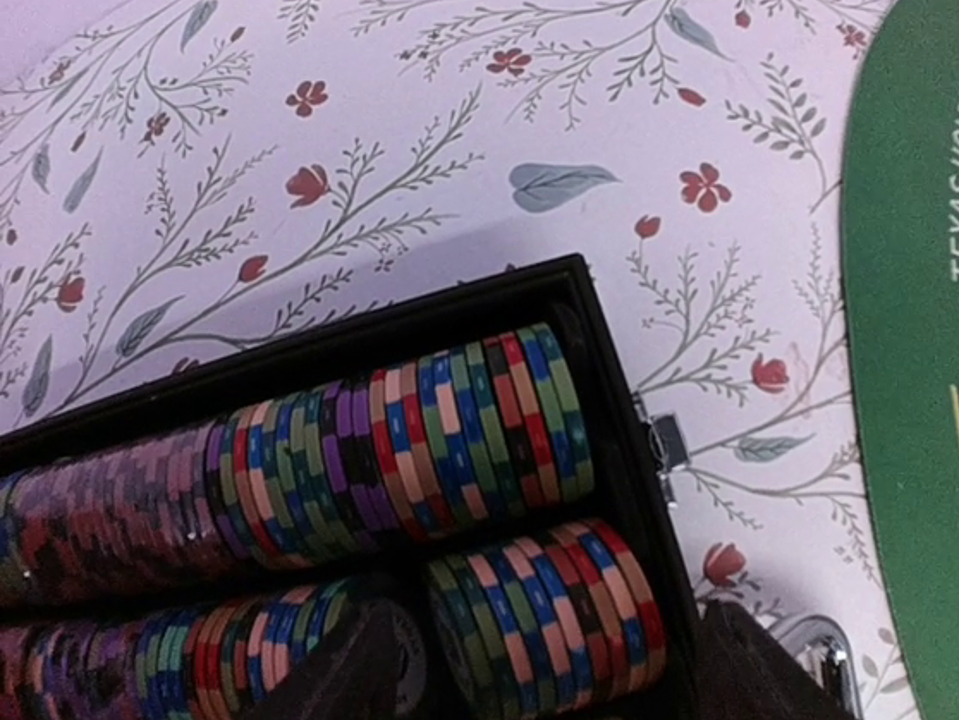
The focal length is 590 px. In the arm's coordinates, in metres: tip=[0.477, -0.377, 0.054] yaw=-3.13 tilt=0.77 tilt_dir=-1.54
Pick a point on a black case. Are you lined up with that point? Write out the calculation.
Black case: pixel (552, 291)
Going straight down, the gripper lands at: (547, 627)
Error right in the image ≈ 0.002 m
Error up in the image ≈ 0.070 m
Image right, in the arm's axes = (cos(yaw), sin(yaw)) = (cos(-3.13), sin(-3.13)) = (-1.000, -0.012)
Image up, in the arm's axes = (-sin(yaw), cos(yaw)) = (0.012, -1.000)
Move = error right × image right + error up × image up = 0.002 × (-1.000, -0.012) + 0.070 × (0.012, -1.000) = (-0.001, -0.070) m
Target = tip + move = (0.477, -0.377) + (-0.001, -0.070) = (0.476, -0.447) m
Length of the move = √((-0.001)² + (-0.070)²) = 0.070 m
Lined up (within 0.02 m)? 0.070 ≥ 0.02, so no
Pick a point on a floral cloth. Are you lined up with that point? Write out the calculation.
Floral cloth: pixel (341, 122)
Going straight down, the gripper lands at: (547, 627)
Error right in the image ≈ -0.071 m
Error up in the image ≈ 0.148 m
Image right, in the arm's axes = (cos(yaw), sin(yaw)) = (cos(-3.13), sin(-3.13)) = (-1.000, -0.012)
Image up, in the arm's axes = (-sin(yaw), cos(yaw)) = (0.012, -1.000)
Move = error right × image right + error up × image up = -0.071 × (-1.000, -0.012) + 0.148 × (0.012, -1.000) = (0.073, -0.147) m
Target = tip + move = (0.477, -0.377) + (0.073, -0.147) = (0.550, -0.524) m
Length of the move = √(0.073² + (-0.147)²) = 0.164 m
Lined up (within 0.02 m)? 0.164 ≥ 0.02, so no
